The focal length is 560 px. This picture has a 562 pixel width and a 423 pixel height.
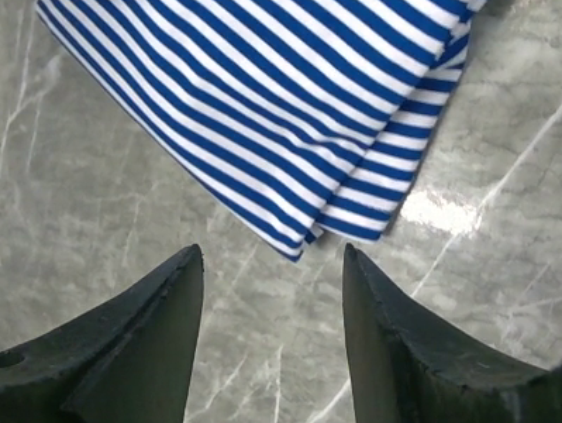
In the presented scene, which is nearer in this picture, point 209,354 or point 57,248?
point 209,354

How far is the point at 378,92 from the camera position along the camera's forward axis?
0.672 ft

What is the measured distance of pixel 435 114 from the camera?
215 mm

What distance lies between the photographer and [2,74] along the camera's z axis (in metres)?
0.376

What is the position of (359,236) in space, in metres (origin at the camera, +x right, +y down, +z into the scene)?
(0.034, 0.011, 0.241)

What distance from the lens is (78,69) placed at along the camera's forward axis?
333 millimetres

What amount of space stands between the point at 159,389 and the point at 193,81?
0.173m

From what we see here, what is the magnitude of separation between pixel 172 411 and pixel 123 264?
24.7 centimetres

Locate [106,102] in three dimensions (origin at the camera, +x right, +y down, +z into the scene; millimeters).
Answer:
(-103, -65, 326)

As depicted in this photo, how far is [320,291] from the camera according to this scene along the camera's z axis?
0.273m

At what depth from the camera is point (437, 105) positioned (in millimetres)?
214

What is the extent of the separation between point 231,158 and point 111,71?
0.082m

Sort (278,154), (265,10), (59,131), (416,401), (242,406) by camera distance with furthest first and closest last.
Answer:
(59,131) → (242,406) → (278,154) → (265,10) → (416,401)

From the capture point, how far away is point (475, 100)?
8.36 inches

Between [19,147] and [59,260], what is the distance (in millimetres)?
83

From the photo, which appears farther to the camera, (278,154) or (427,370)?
(278,154)

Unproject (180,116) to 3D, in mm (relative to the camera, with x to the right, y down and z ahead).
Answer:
(-47, -44, 257)

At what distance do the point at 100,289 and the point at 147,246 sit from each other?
0.198ft

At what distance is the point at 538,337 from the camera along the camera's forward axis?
0.220 metres

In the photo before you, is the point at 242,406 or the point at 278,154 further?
the point at 242,406

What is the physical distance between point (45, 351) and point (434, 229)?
0.183 m

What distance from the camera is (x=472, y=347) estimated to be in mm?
82

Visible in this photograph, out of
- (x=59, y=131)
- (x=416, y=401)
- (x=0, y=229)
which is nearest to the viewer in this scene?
(x=416, y=401)
